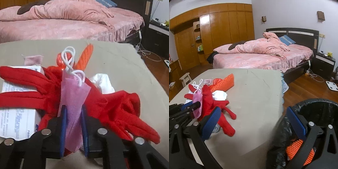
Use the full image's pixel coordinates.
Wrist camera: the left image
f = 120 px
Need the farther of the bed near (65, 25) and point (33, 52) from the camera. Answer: bed near (65, 25)
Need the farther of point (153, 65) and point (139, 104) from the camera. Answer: point (153, 65)
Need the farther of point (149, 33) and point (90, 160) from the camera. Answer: point (149, 33)
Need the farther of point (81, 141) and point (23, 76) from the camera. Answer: point (23, 76)
